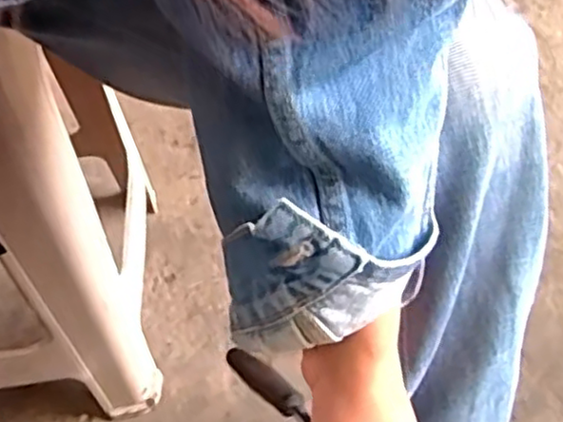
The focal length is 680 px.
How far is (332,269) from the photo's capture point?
11.60 inches

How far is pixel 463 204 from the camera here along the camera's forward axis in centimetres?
37.7

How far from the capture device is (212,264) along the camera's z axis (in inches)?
35.40

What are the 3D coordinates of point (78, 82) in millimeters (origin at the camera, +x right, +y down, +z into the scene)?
(-222, -141, 765)

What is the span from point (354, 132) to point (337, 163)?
0.019 metres

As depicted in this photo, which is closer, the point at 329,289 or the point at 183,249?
the point at 329,289

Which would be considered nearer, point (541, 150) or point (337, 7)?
point (337, 7)

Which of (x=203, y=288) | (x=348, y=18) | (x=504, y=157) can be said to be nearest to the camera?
(x=348, y=18)

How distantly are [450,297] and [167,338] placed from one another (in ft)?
1.610

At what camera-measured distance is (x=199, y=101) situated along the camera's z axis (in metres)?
0.342

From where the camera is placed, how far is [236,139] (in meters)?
0.320

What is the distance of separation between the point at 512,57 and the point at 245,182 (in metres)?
0.158

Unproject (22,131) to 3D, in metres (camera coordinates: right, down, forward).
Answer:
(-0.203, -0.062, 0.551)

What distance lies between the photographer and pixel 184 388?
769mm

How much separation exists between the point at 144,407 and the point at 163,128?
0.504 meters

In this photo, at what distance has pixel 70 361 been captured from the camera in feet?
2.241

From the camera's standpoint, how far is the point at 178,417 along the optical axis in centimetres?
73.9

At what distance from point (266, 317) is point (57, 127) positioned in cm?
34.3

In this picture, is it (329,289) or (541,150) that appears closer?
(329,289)

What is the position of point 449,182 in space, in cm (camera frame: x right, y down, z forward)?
(9.3, -1.5, 37.2)

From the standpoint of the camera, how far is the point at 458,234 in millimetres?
384

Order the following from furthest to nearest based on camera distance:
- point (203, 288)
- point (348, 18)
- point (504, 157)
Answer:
point (203, 288) → point (504, 157) → point (348, 18)

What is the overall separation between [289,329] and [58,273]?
34.8 centimetres
